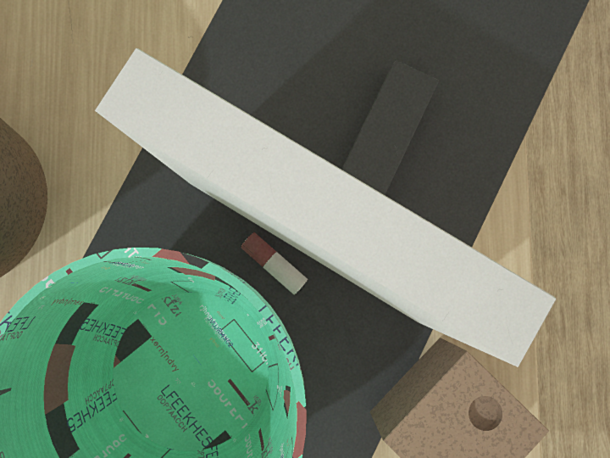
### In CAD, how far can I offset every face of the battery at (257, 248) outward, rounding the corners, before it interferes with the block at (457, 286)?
6 mm

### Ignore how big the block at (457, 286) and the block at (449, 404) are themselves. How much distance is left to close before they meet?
18 mm

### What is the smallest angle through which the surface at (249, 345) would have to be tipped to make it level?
0°

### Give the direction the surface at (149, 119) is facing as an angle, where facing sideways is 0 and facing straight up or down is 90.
90°

